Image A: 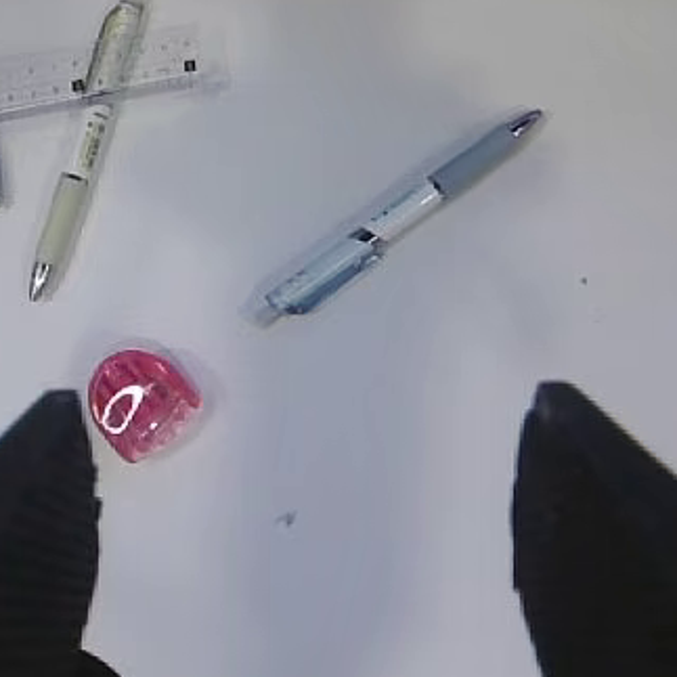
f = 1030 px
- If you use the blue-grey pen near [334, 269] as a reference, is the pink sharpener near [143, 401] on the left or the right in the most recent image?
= left
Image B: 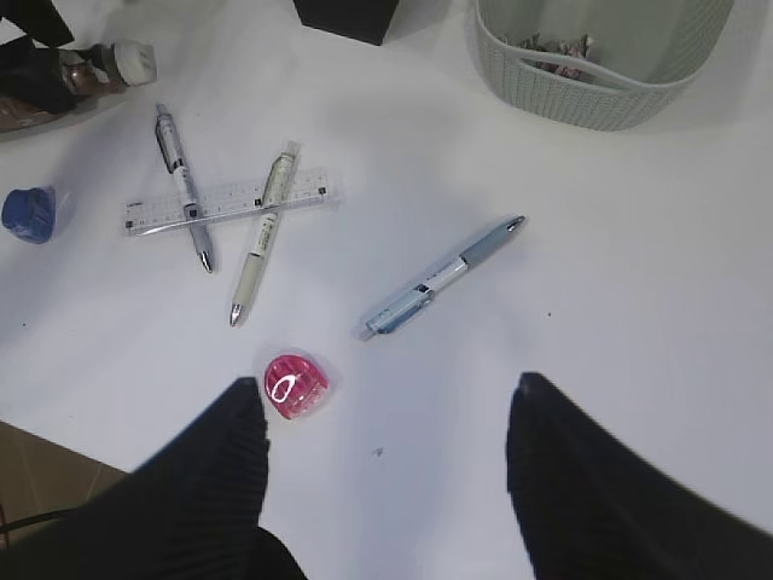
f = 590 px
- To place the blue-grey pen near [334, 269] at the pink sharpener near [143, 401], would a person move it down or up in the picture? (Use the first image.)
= down
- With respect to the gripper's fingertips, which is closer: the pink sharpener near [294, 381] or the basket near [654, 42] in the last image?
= pink sharpener
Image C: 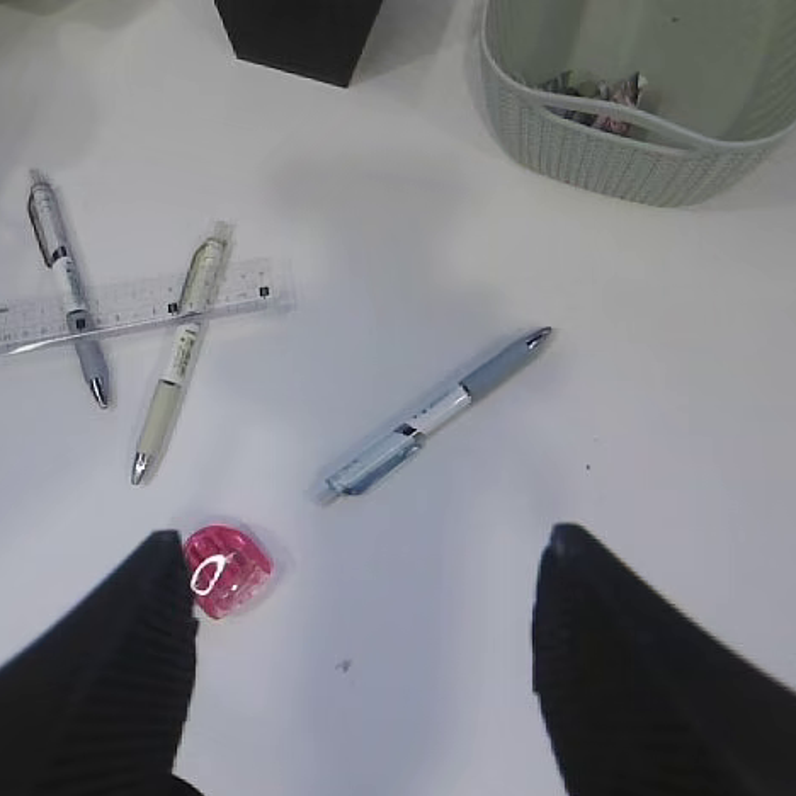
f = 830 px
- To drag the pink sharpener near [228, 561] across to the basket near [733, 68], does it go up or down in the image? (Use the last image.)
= up
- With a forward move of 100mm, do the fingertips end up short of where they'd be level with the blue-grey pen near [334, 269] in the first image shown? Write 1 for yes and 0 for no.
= 1
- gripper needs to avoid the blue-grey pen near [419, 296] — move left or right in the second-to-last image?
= left
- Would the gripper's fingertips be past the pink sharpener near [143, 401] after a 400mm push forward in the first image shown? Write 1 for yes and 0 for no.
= 1
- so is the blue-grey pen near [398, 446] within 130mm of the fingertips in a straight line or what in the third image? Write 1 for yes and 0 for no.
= 0
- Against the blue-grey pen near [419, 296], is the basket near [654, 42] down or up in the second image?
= up
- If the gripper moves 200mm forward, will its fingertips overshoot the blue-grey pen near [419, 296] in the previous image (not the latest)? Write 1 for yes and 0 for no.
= 0
